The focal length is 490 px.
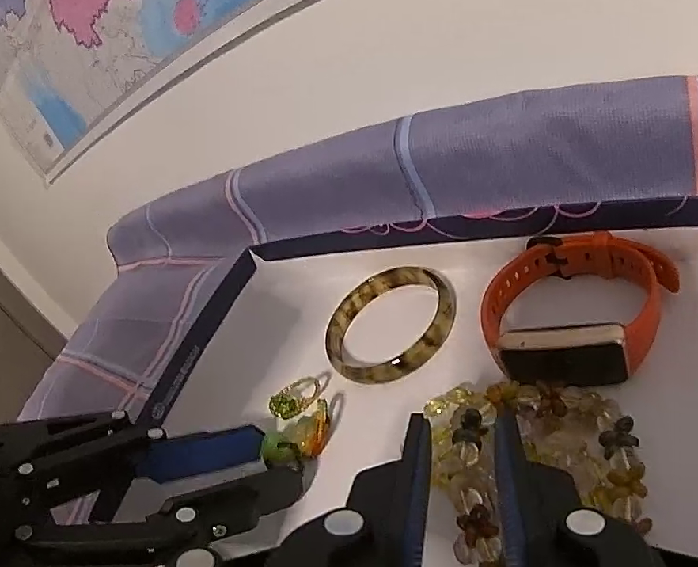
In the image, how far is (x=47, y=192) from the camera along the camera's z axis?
0.703 metres

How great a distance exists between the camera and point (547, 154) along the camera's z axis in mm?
230

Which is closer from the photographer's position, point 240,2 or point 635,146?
point 635,146

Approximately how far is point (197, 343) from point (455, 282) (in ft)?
0.496

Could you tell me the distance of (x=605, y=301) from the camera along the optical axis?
0.542ft

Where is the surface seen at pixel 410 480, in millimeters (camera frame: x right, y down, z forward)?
(11, 39, 92)

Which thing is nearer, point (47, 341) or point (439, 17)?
point (439, 17)

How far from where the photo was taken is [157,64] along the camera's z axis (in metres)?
0.359

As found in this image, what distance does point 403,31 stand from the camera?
247mm

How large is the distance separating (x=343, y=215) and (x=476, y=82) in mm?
132

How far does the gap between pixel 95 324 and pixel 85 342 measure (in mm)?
25

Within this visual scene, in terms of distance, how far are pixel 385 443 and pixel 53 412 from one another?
14.39 inches

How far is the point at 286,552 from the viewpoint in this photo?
7.1 cm

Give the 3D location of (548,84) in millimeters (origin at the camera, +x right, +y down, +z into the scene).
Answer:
(100, -107, 226)

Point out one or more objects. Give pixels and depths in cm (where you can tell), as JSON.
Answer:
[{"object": "wall", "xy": [375, 35], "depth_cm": 25.7}, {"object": "beaded necklace", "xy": [581, 447]}]

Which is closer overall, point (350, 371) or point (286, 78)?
point (350, 371)

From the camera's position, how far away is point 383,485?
0.300 ft

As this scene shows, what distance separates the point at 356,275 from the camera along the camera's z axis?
25.8 centimetres
